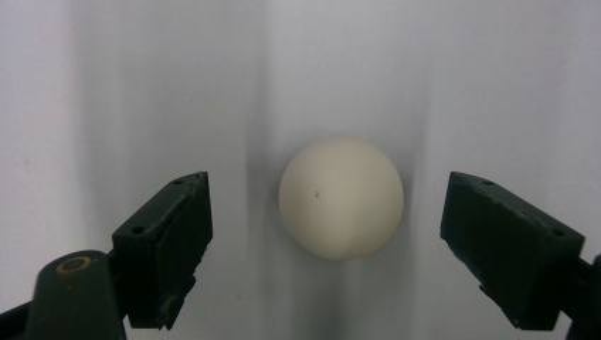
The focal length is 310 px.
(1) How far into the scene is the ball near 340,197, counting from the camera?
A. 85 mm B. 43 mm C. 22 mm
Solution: A.
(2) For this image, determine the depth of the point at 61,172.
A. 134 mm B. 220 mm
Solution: A.
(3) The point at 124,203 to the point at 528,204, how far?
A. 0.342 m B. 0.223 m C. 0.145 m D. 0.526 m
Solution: C.
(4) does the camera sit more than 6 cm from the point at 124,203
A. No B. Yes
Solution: B.
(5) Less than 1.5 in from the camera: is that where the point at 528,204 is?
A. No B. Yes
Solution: A.
